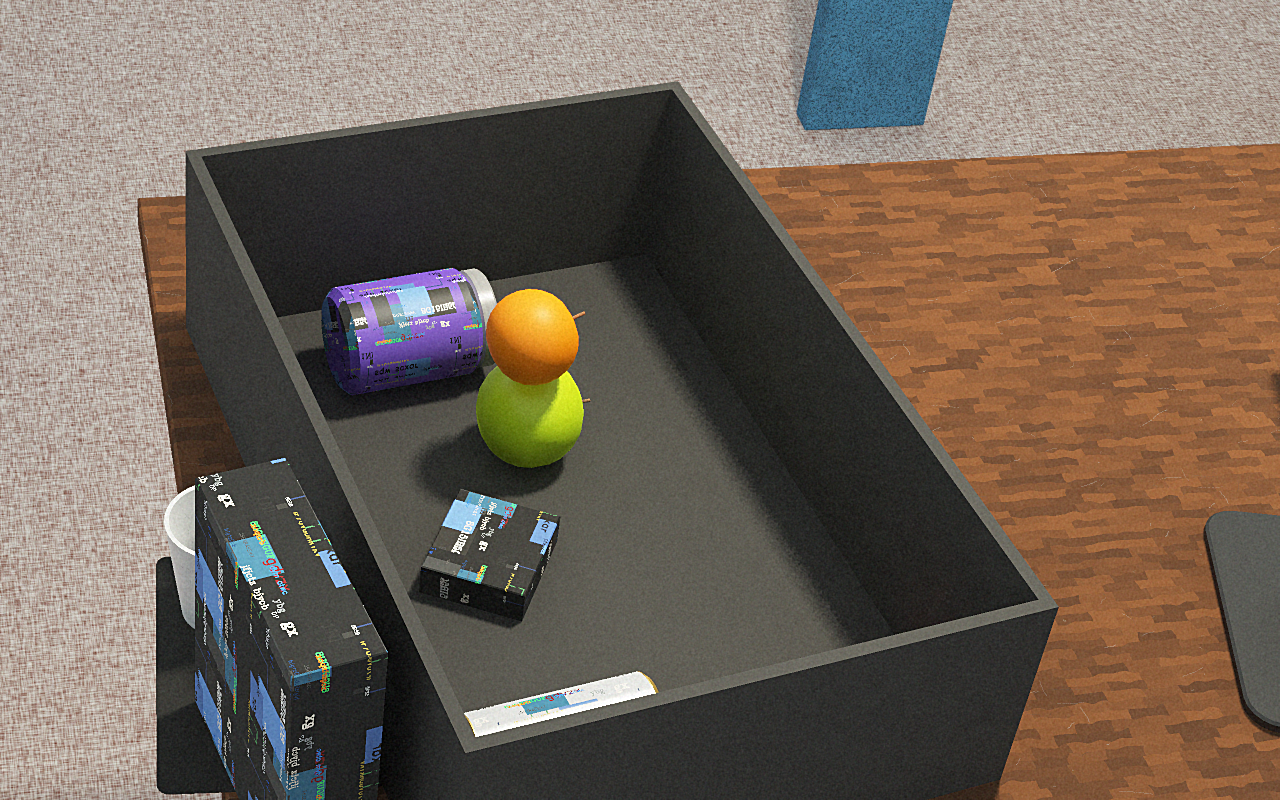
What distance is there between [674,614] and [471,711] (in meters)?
0.21

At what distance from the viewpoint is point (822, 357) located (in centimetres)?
174.8

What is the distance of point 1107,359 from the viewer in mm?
1993

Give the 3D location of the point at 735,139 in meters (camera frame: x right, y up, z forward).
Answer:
(0.150, 0.409, 3.782)

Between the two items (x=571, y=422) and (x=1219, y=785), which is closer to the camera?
(x=1219, y=785)

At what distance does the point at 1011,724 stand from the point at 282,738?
493 mm

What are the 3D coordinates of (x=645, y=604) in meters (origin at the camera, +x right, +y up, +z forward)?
(0.004, -0.146, 1.714)

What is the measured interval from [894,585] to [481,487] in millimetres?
315

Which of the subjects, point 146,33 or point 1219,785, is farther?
point 146,33

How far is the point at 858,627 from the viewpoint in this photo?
172.3 cm

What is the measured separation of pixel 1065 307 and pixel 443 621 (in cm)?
65.7

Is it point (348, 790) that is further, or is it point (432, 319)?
point (432, 319)

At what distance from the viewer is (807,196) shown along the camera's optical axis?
2.11 metres

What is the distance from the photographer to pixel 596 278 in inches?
78.23

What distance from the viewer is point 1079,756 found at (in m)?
1.66

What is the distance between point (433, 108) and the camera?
12.291 ft

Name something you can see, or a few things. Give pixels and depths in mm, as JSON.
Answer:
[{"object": "jar", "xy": [407, 329], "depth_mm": 1801}]

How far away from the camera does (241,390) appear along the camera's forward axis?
68.59 inches
